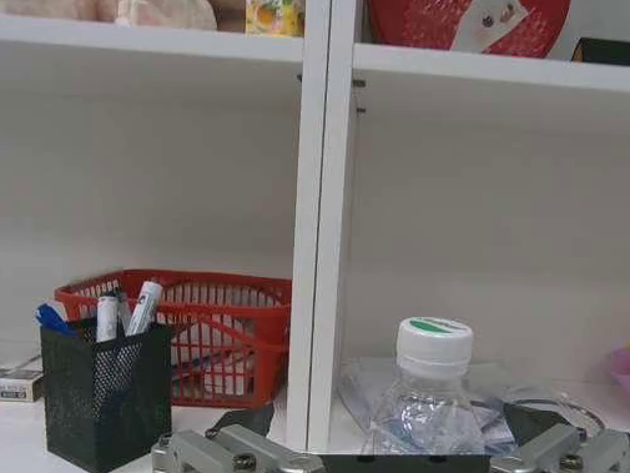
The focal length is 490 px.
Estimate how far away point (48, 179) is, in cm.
62.4
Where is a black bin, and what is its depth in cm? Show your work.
Position in the image: (106, 390)
Opposite edges: (106, 342), (106, 472)
Size in the image = 472 - 342 = 130 px
Real size ~ 10.6 cm
Depth = focal length * real size / size in the image = 490 * 10.6 / 130 = 40.0 cm
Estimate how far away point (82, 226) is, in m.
0.638
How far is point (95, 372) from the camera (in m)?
0.370
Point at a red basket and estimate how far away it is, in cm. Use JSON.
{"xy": [228, 318], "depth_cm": 48.4}
